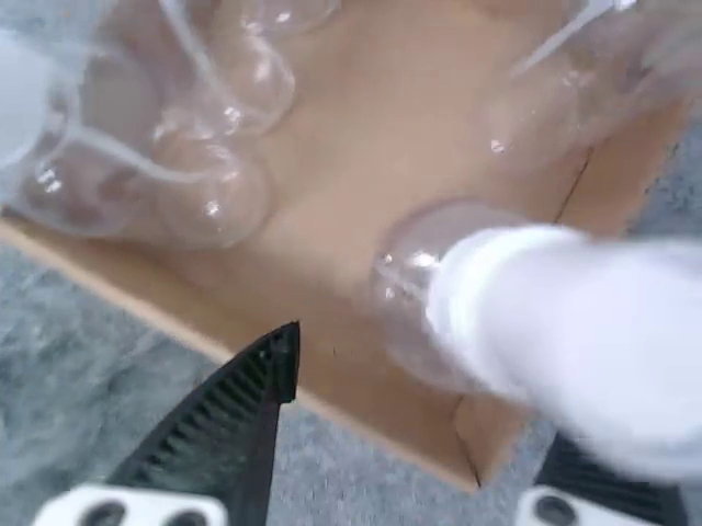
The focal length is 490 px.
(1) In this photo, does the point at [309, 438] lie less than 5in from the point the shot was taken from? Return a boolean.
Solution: False
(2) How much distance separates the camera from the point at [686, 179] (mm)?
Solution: That's 187mm.
